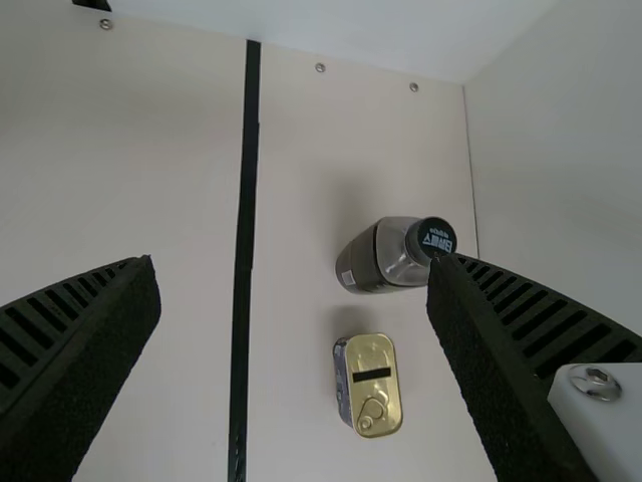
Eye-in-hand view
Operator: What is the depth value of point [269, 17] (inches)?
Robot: Somewhere near 18 inches.
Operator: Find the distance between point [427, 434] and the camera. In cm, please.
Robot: Close to 45 centimetres.
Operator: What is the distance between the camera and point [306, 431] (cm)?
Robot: I'd say 41 centimetres.
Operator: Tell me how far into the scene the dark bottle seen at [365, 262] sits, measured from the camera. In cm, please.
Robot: I'd say 37 centimetres.
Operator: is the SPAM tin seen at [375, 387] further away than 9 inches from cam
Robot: Yes
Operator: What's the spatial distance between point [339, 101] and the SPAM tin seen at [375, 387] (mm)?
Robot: About 353 millimetres, straight-line.
